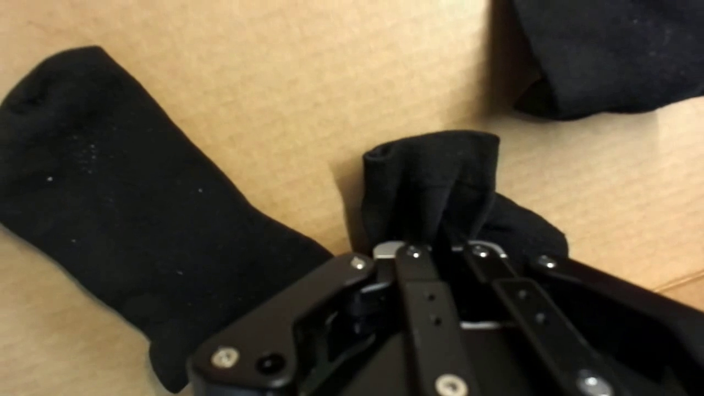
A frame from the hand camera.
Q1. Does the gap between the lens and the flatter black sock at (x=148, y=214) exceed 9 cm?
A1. Yes

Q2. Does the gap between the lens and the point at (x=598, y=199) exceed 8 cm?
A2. Yes

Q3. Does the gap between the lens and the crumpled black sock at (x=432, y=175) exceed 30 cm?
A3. No

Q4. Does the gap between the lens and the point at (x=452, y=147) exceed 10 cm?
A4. Yes

